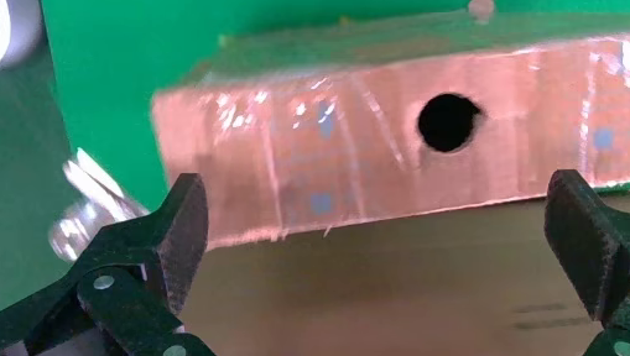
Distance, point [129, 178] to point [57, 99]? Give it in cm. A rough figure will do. 8
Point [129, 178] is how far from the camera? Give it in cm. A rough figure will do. 43
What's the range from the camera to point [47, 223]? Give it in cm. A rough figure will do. 45
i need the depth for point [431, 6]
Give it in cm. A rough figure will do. 38
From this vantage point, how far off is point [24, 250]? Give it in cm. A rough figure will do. 46
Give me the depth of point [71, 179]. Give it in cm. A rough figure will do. 43
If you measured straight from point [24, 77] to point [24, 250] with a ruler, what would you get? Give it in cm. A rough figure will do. 14
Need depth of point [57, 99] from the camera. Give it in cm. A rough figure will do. 41
